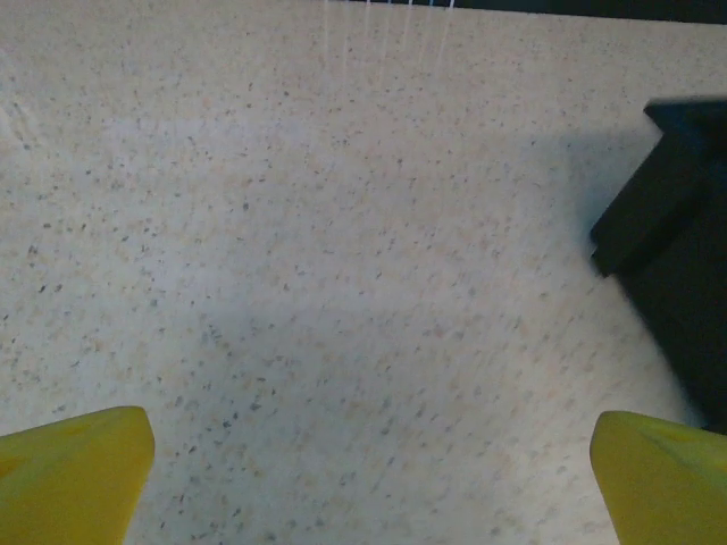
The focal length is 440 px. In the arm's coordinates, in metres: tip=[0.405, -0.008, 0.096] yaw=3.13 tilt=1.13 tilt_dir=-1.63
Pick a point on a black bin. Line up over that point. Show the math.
Black bin: pixel (670, 262)
Spot straight below the gripper: (349, 506)
Gap right in the picture ≈ 0.136 m
Gap up in the picture ≈ 0.091 m
Picture right, in the arm's axes = (cos(yaw), sin(yaw)) = (cos(3.13), sin(3.13)) = (-1.000, 0.012)
Picture up, in the arm's axes = (-sin(yaw), cos(yaw)) = (-0.012, -1.000)
Move = gap right × picture right + gap up × picture up = 0.136 × (-1.000, 0.012) + 0.091 × (-0.012, -1.000) = (-0.137, -0.089) m
Goal = tip + move = (0.405, -0.008) + (-0.137, -0.089) = (0.268, -0.097) m
Length of the move = √((-0.137)² + (-0.089)²) = 0.163 m
Lined up already (within 0.02 m)? 0.163 ≥ 0.02, so no
